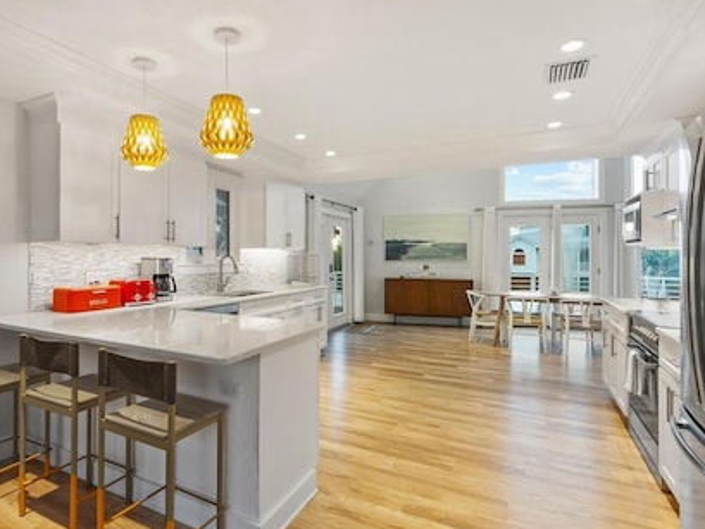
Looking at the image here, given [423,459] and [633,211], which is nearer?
[423,459]

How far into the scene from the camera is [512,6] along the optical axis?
8.05 ft

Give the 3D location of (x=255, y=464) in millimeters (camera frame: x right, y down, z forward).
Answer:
(-433, 876, 1989)

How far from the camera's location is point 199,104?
355 centimetres

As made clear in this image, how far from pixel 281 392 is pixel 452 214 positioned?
7.91 m

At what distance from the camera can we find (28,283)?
280 cm

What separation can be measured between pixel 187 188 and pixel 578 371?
15.8 feet

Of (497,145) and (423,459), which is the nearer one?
(423,459)

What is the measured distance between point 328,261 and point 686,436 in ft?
21.2

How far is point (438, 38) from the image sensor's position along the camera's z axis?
2743mm

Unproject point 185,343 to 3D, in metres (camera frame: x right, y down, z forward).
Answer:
(-0.73, 0.35, 1.92)

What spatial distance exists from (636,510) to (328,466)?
1.59m

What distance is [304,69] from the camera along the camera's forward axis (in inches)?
119

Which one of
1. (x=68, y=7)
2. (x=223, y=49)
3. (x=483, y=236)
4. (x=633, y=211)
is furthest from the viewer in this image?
(x=483, y=236)

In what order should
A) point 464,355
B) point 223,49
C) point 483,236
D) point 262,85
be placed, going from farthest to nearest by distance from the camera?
point 483,236 → point 464,355 → point 262,85 → point 223,49

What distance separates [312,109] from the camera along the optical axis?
3849 millimetres

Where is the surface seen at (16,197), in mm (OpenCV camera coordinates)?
(-2186, -439, 2694)

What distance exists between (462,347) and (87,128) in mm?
5782

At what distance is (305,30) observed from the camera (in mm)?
2496

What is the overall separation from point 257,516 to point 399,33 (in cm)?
255

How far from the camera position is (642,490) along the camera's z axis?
9.48 feet

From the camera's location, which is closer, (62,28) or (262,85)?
(62,28)

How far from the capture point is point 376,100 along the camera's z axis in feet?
12.2
